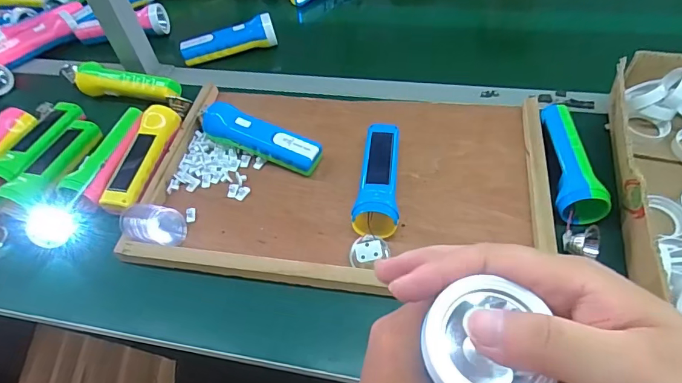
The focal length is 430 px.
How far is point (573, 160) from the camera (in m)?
0.49
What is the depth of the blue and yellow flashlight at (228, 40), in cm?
73.6
